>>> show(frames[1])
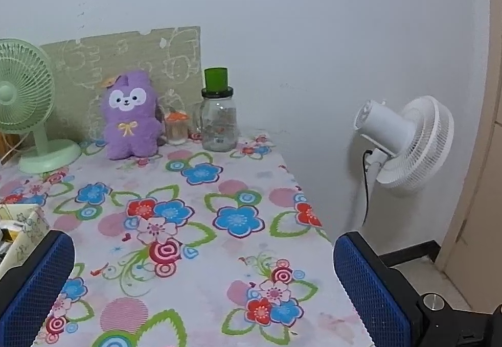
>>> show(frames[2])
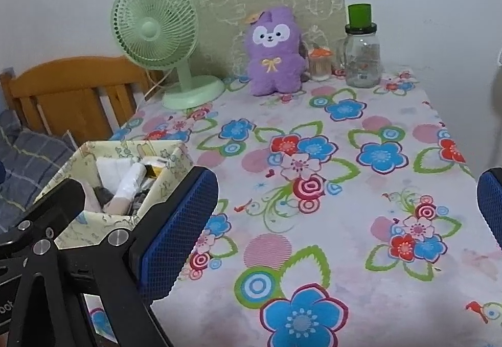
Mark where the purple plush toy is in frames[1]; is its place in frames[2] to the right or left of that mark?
right

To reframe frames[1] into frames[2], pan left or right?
left

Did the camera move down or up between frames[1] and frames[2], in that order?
down

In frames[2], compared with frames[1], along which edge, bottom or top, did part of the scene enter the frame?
bottom

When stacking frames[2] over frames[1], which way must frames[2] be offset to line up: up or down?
down

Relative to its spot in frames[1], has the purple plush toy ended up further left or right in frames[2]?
right

